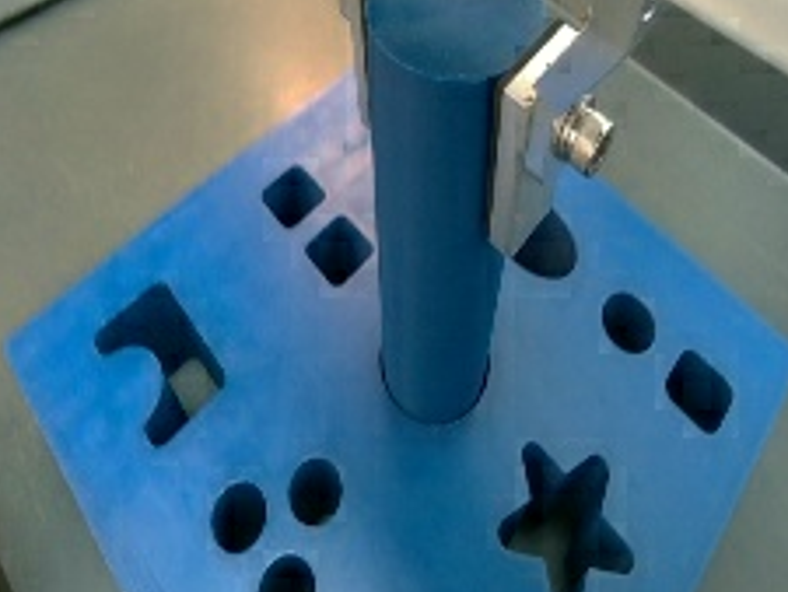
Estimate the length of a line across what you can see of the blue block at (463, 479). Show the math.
Physical size ≈ 24.6 cm
Opposite edges: (66, 295), (695, 587)
Size in pixels = √((695 - 66)² + (587 - 295)²) = 693 px
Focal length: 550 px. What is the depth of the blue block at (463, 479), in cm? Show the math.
Distance = focal length · physical size / size in pixels = 550 · 24.6 / 693 = 19.5 cm
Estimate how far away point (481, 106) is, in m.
0.108
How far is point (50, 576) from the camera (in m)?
0.214
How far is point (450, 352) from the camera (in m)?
0.159
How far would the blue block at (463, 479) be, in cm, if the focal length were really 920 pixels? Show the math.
Distance = focal length · physical size / size in pixels = 920 · 24.6 / 693 = 32.7 cm
